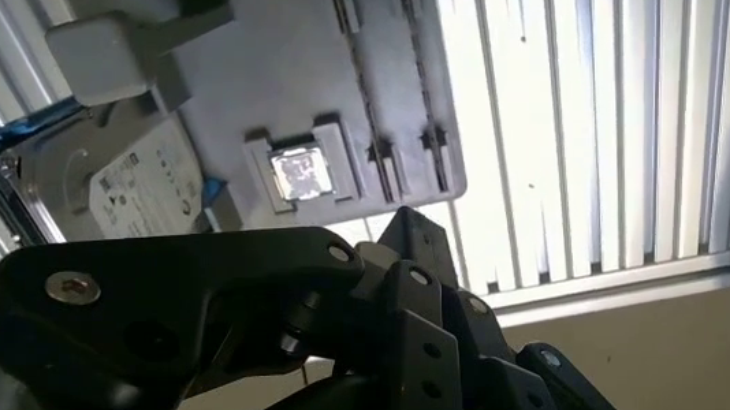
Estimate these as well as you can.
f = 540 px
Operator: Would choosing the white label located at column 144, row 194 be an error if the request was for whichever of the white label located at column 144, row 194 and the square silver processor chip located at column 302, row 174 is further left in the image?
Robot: no
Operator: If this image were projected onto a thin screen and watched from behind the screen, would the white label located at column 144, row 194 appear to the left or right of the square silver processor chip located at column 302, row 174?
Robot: right
